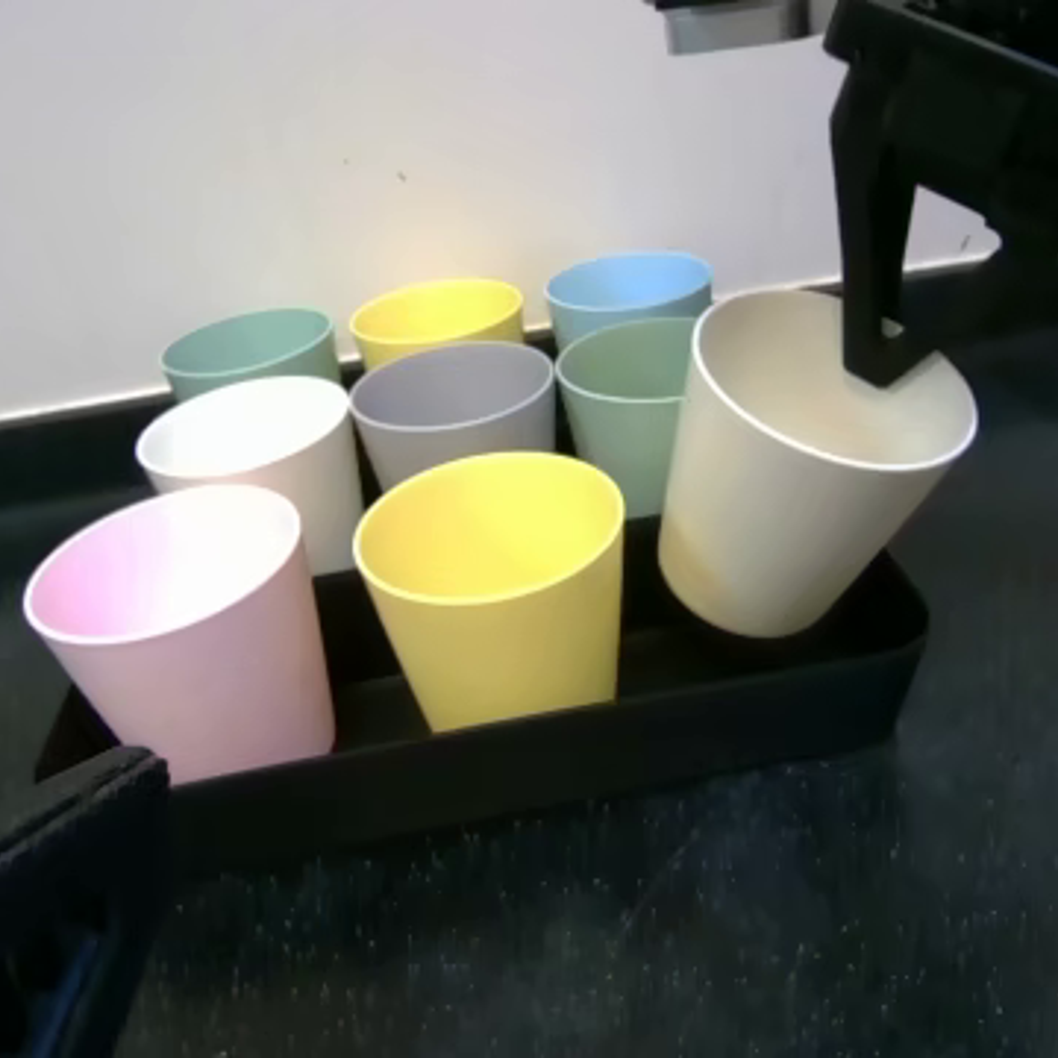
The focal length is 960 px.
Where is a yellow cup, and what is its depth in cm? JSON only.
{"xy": [489, 542], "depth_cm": 31.9}
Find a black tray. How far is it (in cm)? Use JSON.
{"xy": [730, 703], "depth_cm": 28.2}
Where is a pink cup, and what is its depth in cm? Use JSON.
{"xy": [142, 648], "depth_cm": 24.7}
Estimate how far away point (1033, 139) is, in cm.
19.1
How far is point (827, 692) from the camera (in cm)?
28.6
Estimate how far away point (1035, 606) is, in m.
0.348
